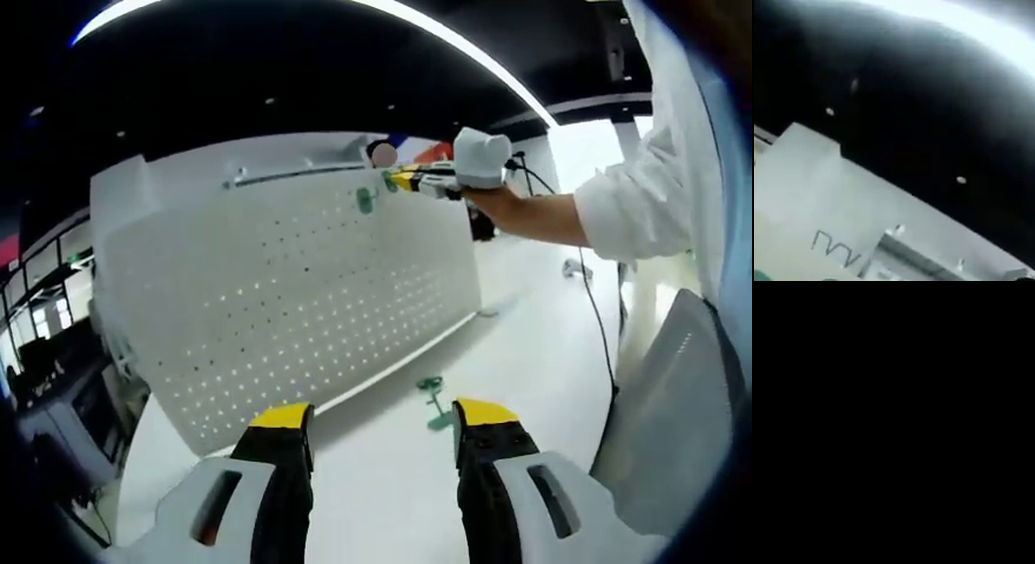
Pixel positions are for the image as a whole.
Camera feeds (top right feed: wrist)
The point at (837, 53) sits 217 cm from the camera.
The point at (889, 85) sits 220 cm from the camera.
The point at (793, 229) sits 236 cm from the camera.
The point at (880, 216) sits 270 cm from the camera.
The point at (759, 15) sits 209 cm from the camera.
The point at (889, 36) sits 186 cm from the camera.
